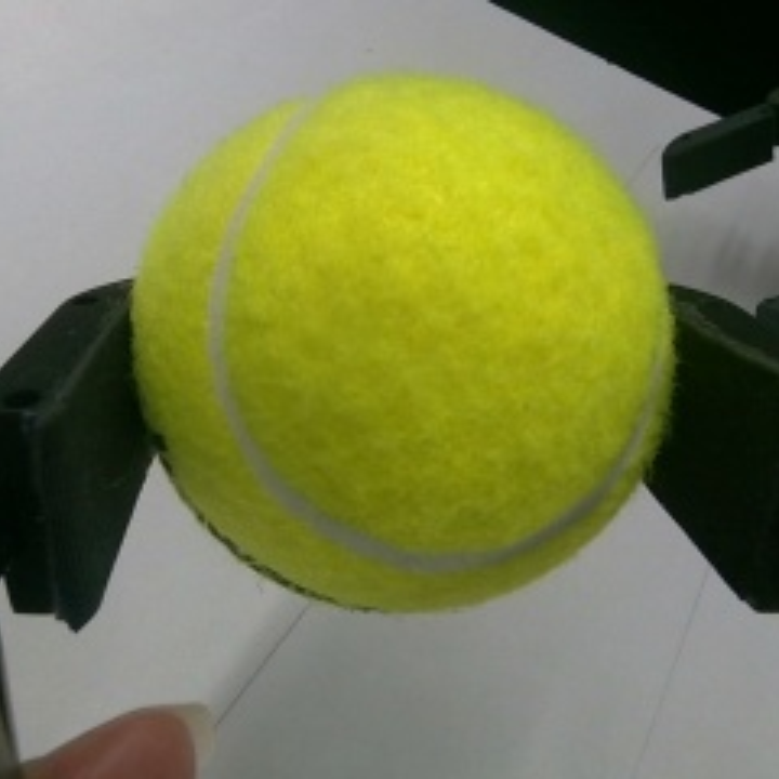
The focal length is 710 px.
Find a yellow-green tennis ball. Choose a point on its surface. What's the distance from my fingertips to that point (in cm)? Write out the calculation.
Where the fingertips would meet: pixel (374, 359), depth ≈ 10.8 cm
Yellow-green tennis ball: pixel (404, 326), depth ≈ 7.4 cm
Ahead = object depth - fingertip depth = 7.4 - 10.8 = -3.4 cm
Right of the fingertips ≈ 0.2 cm
Down from the fingertips ≈ -0.2 cm
Total distance = sqrt(ahead^2 + right^2 + down^2) = sqrt((-3.4)^2 + 0.2^2 + (-0.2)^2) = 3.4 cm
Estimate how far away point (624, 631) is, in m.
0.20
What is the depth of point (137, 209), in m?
0.27
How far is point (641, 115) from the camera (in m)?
0.39
